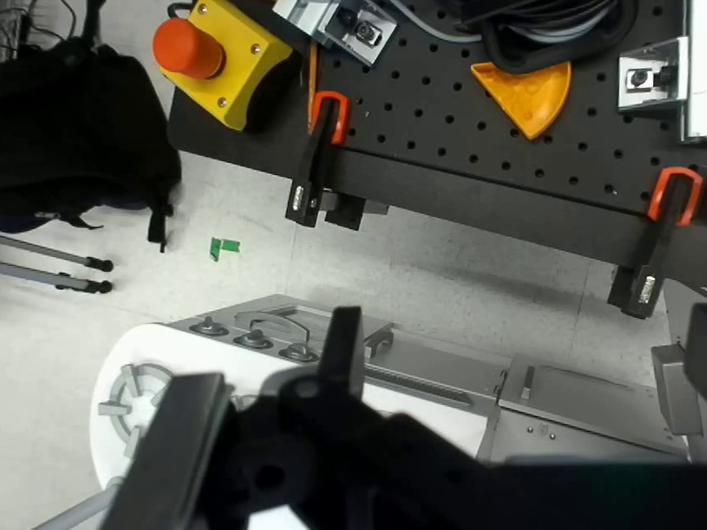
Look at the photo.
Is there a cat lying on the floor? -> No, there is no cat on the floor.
distance from the black table at (461,179) to the red knob at (186,48)? No need to be exact. Tell me briefly. -> ~250 mm
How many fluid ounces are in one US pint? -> There are 16 US fluid ounces in one US pint.
the depth at the red knob at (186,48)? No need to be exact. Tell me briefly. -> 507 mm from the camera.
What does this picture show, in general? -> A downward view past a dark gripper shows a black perforated table with clamps and an emergency stop button, a toy-like kitchen unit with a burner and knobs, and a black bag on a pale floor.
The black table at (461,179) vs the spot at (328,418): is the first one farther from the camera? (yes/no) -> Yes
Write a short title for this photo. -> Robot workspace from above
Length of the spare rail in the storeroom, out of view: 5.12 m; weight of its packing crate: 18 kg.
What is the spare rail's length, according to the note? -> 5.12 m
